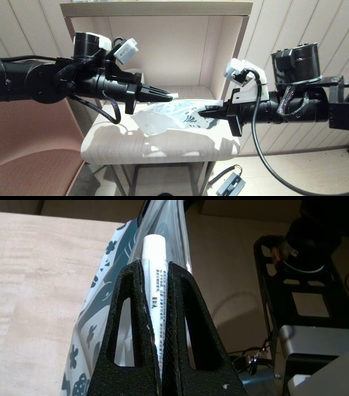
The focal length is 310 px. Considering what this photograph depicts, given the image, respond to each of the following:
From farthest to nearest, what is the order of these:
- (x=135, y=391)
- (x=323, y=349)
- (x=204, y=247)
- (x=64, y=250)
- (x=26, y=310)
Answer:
1. (x=204, y=247)
2. (x=323, y=349)
3. (x=64, y=250)
4. (x=26, y=310)
5. (x=135, y=391)

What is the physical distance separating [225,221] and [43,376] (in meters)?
1.49

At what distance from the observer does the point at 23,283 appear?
285 millimetres

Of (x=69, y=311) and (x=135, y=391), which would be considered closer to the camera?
(x=135, y=391)

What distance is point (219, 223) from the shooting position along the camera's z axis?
5.229 feet

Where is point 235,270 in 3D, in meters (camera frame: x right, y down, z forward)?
(0.265, -0.124, 1.435)

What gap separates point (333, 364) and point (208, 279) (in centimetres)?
97.5

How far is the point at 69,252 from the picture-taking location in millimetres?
319

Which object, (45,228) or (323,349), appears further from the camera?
(323,349)

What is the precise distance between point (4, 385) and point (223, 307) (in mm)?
1127

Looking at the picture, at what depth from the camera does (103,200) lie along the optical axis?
5.028 ft

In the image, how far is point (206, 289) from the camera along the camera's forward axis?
4.407 feet

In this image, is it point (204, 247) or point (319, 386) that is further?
point (204, 247)

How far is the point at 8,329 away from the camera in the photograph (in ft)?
0.83

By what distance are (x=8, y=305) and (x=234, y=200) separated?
1397 millimetres

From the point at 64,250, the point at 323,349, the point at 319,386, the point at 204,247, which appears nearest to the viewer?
the point at 64,250

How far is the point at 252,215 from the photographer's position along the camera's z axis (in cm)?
160.8

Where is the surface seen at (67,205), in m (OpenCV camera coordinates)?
(-0.533, -0.463, 1.464)

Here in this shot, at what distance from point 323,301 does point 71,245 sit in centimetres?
47.8

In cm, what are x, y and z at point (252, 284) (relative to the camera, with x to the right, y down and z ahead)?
(32.4, -5.9, 140.4)

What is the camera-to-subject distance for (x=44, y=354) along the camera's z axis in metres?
0.25

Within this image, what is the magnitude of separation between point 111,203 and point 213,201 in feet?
1.65

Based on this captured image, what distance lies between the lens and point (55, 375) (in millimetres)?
242
